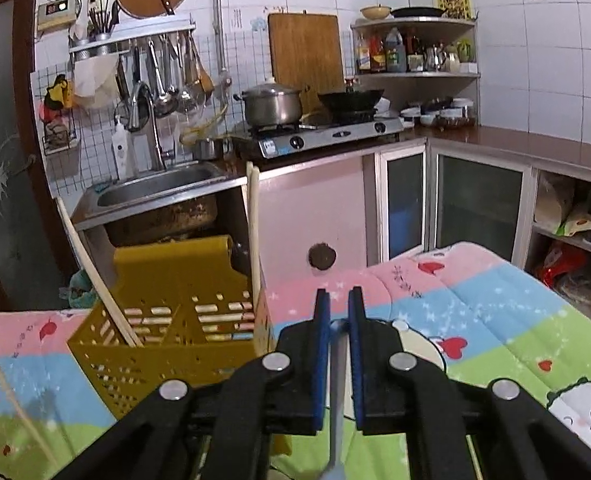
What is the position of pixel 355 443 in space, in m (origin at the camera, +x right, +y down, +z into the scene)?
(0.044, 0.170, 0.236)

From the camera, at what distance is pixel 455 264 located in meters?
0.43

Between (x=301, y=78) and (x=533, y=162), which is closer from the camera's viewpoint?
(x=533, y=162)

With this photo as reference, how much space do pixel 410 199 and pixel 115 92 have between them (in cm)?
144.4

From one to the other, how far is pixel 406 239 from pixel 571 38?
1.39 m

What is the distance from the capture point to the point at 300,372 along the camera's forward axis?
0.255ft

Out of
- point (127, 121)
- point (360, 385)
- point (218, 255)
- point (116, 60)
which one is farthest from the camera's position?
point (127, 121)

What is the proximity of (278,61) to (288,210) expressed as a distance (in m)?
0.84

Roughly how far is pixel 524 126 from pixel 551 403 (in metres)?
1.79

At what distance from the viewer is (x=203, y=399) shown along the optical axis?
7.1 cm

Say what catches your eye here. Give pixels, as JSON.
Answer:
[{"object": "thin pale utensil handle", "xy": [336, 402]}]

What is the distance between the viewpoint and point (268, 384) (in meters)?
0.07

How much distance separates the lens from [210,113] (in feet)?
4.84

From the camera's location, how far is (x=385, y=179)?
1403 millimetres

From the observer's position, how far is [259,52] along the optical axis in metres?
1.50

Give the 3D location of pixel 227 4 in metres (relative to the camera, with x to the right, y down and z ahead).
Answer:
(-0.376, -1.141, 1.326)

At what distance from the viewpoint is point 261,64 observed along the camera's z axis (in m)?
1.53

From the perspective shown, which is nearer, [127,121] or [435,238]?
[127,121]
